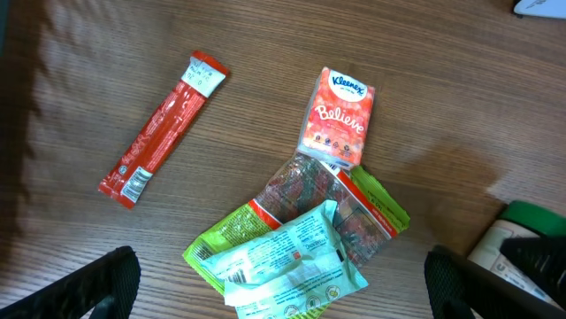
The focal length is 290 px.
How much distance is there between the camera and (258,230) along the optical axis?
0.259 metres

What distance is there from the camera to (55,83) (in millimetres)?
243

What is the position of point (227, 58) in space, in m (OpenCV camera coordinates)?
(-0.050, -0.091, 0.258)

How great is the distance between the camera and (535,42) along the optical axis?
11.49 inches

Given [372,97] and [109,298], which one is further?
[372,97]

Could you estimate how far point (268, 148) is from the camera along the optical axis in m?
0.271

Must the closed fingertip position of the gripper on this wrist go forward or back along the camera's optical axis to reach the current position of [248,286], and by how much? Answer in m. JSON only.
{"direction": "forward", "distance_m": 0.140}

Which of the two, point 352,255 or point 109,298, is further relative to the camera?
point 352,255

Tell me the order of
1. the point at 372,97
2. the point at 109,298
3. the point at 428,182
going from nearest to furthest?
1. the point at 109,298
2. the point at 372,97
3. the point at 428,182

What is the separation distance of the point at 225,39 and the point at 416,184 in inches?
9.16

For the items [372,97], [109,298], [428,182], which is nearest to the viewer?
[109,298]

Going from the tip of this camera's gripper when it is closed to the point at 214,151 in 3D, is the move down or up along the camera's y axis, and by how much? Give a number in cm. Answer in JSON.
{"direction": "up", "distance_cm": 4.2}

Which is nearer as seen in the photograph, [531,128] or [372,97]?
[372,97]

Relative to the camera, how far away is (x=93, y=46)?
0.244 m

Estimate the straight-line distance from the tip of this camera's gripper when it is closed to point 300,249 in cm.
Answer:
14.8

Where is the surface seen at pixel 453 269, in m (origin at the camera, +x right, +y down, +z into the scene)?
(0.048, 0.031, 0.080)

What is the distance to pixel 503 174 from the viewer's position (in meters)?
0.304

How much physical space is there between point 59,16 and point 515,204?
1.502 ft

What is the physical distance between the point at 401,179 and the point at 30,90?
13.70 inches

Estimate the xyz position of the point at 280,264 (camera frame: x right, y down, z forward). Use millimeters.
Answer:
(-2, 86, 236)

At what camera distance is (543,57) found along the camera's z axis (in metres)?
0.295

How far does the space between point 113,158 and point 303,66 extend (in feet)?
0.629

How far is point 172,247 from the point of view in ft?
0.889

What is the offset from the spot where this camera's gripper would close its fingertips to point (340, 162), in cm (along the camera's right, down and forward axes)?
(4.8, -3.2, 14.5)

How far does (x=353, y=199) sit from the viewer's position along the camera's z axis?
0.259 m

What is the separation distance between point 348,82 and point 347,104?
0.019m

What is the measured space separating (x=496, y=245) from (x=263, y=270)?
0.713ft
